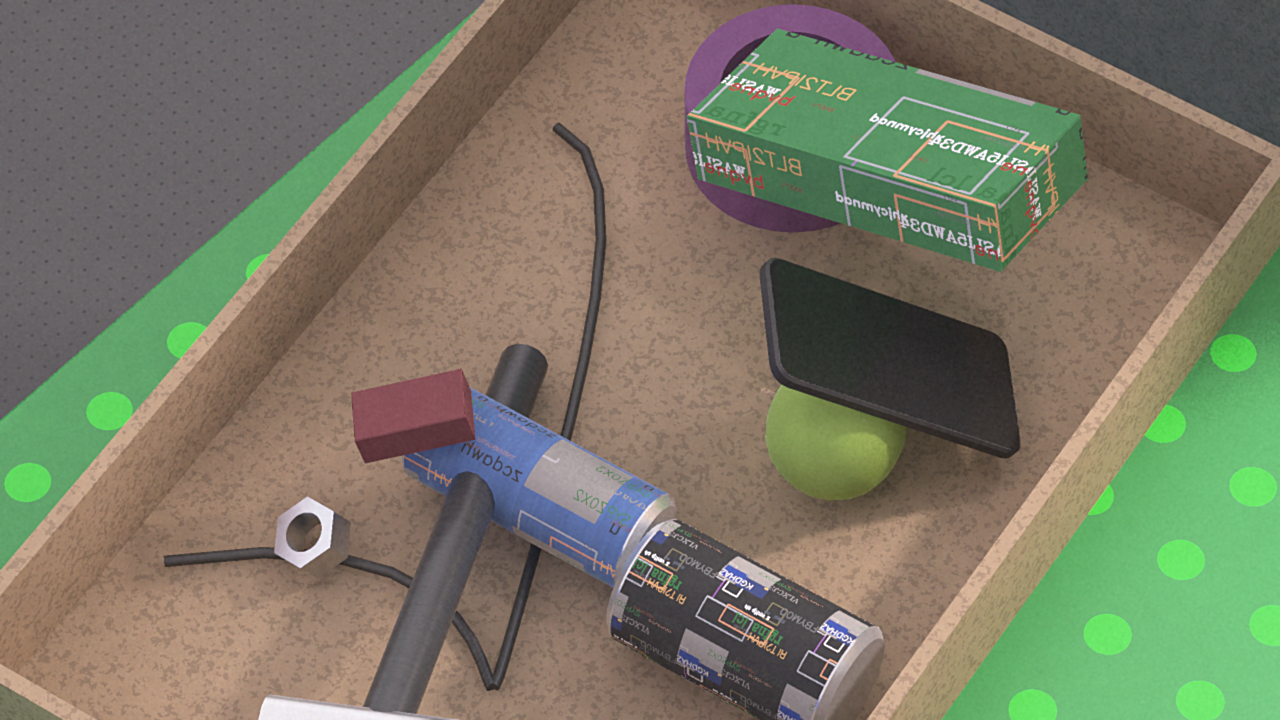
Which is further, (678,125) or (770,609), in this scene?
(678,125)

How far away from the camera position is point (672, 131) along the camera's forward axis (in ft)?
8.783

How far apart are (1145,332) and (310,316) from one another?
1.395ft

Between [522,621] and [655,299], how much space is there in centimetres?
20.4

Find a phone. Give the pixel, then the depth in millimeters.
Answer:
(888, 358), 2506 millimeters

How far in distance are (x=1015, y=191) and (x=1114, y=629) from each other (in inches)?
8.67

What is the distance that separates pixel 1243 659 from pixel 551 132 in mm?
470

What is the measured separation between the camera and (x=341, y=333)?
2.606 metres

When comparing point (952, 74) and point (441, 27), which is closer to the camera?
point (952, 74)

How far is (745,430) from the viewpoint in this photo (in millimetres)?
2569

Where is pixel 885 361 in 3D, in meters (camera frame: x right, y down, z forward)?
(0.120, 0.001, 2.503)

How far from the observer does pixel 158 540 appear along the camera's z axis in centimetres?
253.6

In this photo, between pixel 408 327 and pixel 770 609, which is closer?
pixel 770 609

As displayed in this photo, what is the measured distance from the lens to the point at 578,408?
257.4 centimetres

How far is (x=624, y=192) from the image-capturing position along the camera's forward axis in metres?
2.655

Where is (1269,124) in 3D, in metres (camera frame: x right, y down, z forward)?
(0.376, -0.141, 3.051)

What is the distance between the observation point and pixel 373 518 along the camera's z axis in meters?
2.541

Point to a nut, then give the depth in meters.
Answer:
(298,530), 2.520 meters

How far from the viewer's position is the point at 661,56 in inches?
106.51
